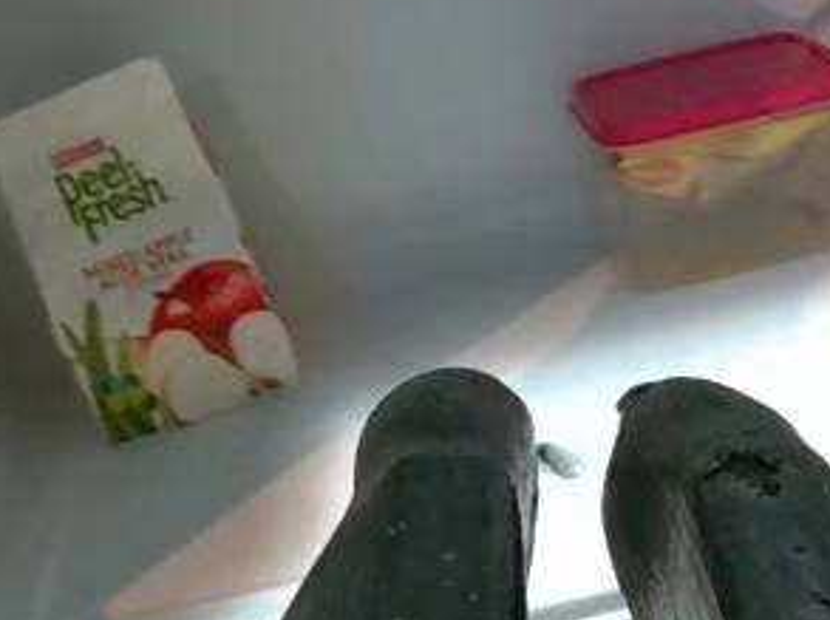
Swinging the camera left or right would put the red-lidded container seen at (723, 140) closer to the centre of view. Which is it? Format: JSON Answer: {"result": "right"}
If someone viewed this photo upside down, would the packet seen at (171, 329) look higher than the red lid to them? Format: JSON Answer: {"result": "yes"}
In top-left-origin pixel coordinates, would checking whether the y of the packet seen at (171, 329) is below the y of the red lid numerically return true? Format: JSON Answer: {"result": "no"}
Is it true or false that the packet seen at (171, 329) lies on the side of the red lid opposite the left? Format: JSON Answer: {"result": "false"}
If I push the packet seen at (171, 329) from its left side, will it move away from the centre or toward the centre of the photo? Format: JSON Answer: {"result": "toward the centre"}
